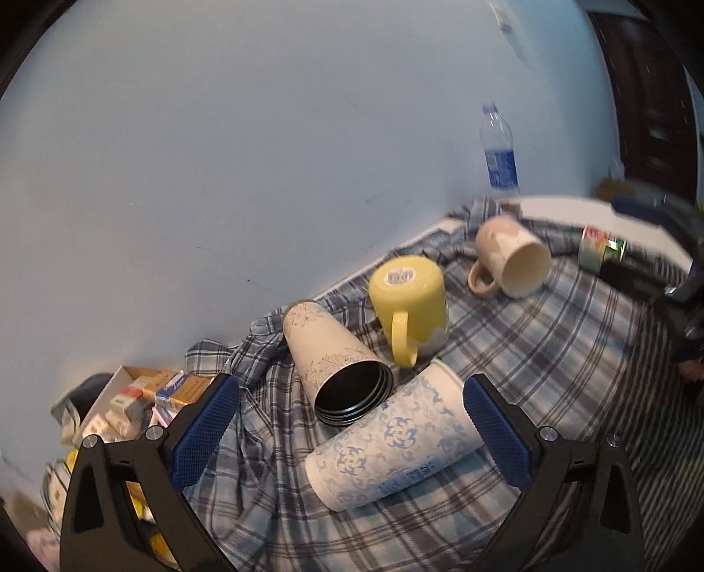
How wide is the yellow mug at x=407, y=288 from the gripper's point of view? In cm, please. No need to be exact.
7 centimeters
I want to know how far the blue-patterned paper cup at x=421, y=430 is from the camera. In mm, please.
164 millimeters
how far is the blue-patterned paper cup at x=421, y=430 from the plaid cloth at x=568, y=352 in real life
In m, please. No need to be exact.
0.20 meters
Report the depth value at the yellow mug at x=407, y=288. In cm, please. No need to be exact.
27 centimeters
